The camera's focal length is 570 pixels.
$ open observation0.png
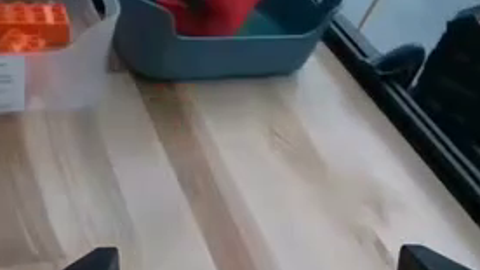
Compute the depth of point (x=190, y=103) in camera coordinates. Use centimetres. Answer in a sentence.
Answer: Measured from the camera, point (x=190, y=103) is 48.3 centimeters away.
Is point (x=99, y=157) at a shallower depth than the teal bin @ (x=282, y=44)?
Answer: Yes.
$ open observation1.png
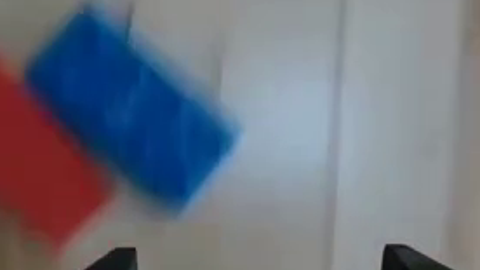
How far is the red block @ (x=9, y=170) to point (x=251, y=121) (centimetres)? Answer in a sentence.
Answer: The red block @ (x=9, y=170) and point (x=251, y=121) sit about 8.1 centimeters from each other.
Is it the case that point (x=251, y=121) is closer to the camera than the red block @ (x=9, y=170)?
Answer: No.
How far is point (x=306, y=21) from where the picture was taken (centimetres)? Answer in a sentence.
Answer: The depth at point (x=306, y=21) is 20.4 centimeters.
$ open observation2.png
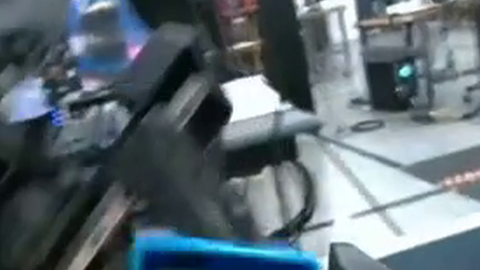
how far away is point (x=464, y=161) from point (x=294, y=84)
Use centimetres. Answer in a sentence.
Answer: As the crow flies, point (x=294, y=84) to point (x=464, y=161) is 177.4 centimeters.
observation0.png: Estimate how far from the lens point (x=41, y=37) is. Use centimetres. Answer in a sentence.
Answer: Measured from the camera, point (x=41, y=37) is 46.2 centimeters away.
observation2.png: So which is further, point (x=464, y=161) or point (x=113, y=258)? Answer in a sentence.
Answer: Of point (x=464, y=161) and point (x=113, y=258), the one with the larger depth is point (x=464, y=161).
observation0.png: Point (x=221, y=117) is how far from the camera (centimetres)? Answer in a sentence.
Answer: Point (x=221, y=117) sits 48.0 centimeters from the camera.
